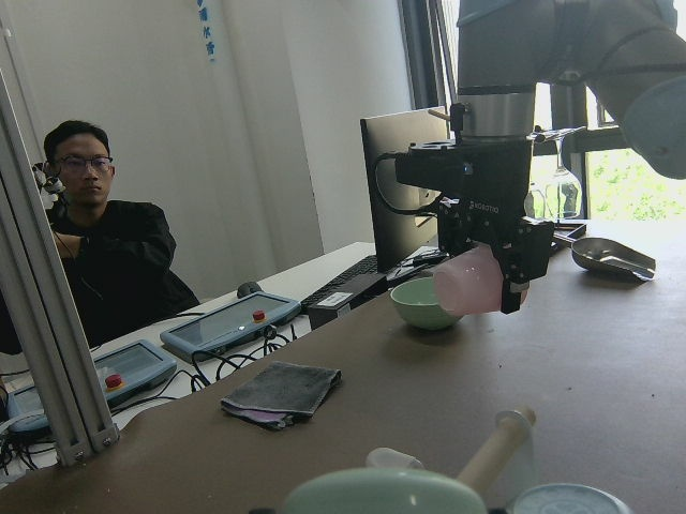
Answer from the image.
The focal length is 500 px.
1. How far does the spot at (4, 391) lie from the point of view of this shot? No need to be exact. Spell it out.
Forty inches
2. Where along the depth axis is the spot at (311, 382), counting from the camera? No need to be exact. Spell it out.
Twenty-seven inches
3. Compare the depth of the spot at (511, 189) and the spot at (138, 429); which is closer to the camera?
The spot at (511, 189)
4. how far away is the spot at (257, 247) from the camera in this shot
No need to be exact. Spell it out.
One hundred eleven inches
5. The spot at (632, 436) and the spot at (142, 347): which is further from the camera?
The spot at (142, 347)
